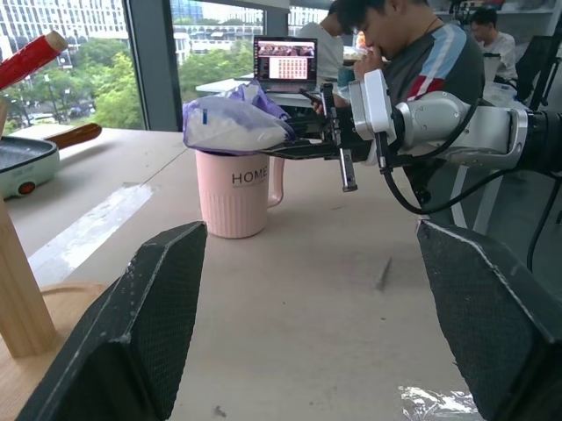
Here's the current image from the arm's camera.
**Find the distance between the surface at (322, 136) and the camera.**
34.1 cm

**Now find how far the surface at (508, 114) is from the surface at (495, 112).**
1.4 cm

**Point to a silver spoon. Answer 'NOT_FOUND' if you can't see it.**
NOT_FOUND

